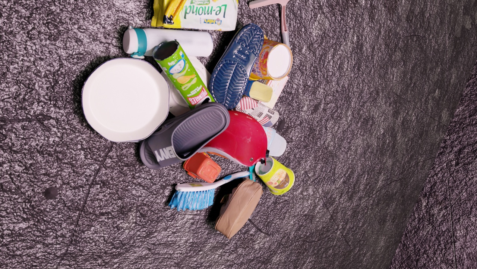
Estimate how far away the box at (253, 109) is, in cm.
106.2
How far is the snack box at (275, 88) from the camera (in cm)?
115.2
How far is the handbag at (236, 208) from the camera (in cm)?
114.0
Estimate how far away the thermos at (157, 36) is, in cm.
85.0
